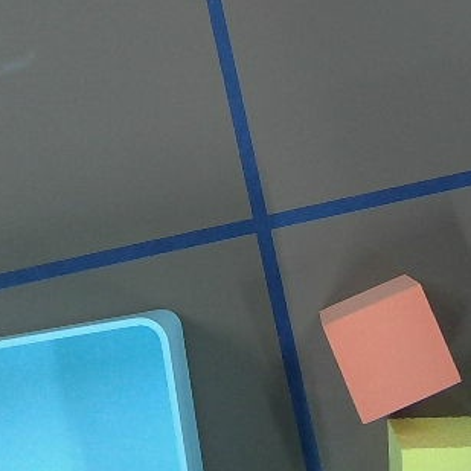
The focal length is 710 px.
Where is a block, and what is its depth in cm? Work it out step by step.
Pixel: (384, 336)
Edges: (340, 368), (438, 326)
Apparent size = √((438 − 340)² + (368 − 326)²) = 107 px
True size ≈ 6.2 cm
Depth = focal length × true size ÷ apparent size = 710 × 6.2 ÷ 107 = 41.1 cm
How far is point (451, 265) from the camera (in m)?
0.472
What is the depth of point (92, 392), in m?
0.464
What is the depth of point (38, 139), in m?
0.481
